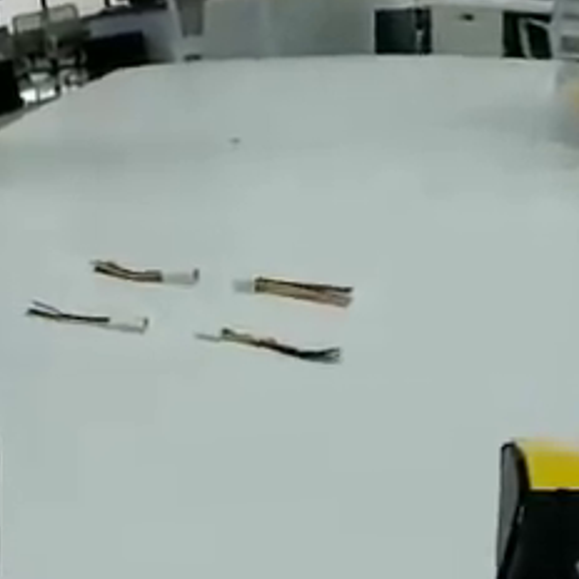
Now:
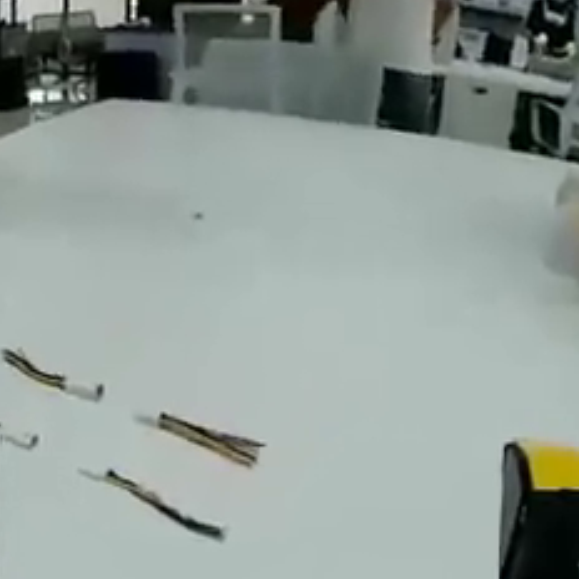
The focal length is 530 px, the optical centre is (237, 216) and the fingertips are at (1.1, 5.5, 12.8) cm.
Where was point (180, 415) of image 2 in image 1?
[278, 278]
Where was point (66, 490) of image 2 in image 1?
[182, 354]
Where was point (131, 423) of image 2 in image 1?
[231, 292]
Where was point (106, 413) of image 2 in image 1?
[205, 290]
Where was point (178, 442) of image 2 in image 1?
[280, 300]
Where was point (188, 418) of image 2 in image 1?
[285, 278]
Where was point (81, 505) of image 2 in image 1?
[196, 365]
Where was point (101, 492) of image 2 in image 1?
[215, 350]
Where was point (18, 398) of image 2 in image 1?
[118, 296]
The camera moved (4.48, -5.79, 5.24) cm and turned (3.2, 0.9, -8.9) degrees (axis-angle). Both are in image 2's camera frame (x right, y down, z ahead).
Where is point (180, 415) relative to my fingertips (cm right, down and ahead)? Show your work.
Same point in image 1: (278, 278)
Lens distortion: too large to triangulate
Estimated depth ≈ 32.3 cm
Right of the camera ≈ -3.7 cm
Down from the camera ≈ 12.8 cm
From the fingertips = (right, down, depth) - fingertips = (-3.7, 12.8, 32.3) - (1.1, 5.5, 12.8) = (-4.8, 7.3, 19.5) cm
Between the fingers? no
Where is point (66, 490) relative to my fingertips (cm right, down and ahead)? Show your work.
Same point in image 1: (182, 354)
Lens distortion: too large to triangulate
Estimated depth ≈ 25.7 cm
Right of the camera ≈ -9.6 cm
Down from the camera ≈ 15.3 cm
From the fingertips = (right, down, depth) - fingertips = (-9.6, 15.3, 25.7) - (1.1, 5.5, 12.8) = (-10.7, 9.8, 12.9) cm
Between the fingers? no
